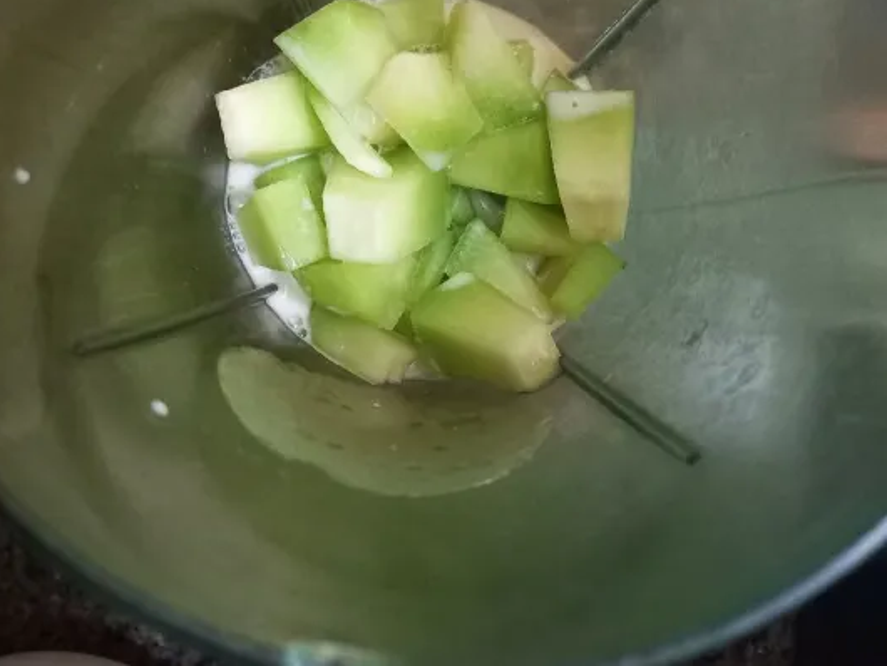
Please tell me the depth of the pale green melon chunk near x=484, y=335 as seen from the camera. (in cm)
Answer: 34cm, roughly.
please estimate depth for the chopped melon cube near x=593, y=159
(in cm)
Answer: The chopped melon cube near x=593, y=159 sits about 34cm away.
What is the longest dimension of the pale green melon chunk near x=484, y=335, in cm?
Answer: 3cm end to end.
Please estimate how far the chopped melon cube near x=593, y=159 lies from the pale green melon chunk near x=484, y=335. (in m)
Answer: The distance is about 0.04m.
